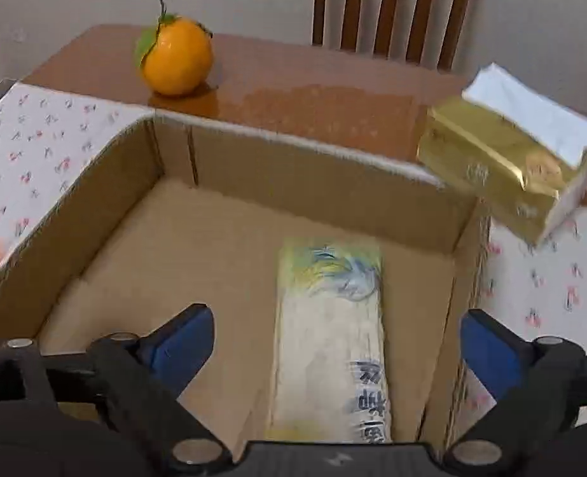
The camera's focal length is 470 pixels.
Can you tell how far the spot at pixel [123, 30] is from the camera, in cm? 58.8 cm
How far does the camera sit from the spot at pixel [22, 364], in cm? 8.0 cm
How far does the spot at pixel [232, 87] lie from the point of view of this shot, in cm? 48.6 cm
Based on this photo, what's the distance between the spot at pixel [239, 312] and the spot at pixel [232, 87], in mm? 281 mm
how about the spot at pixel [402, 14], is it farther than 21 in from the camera yes
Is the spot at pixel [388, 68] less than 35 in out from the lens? yes
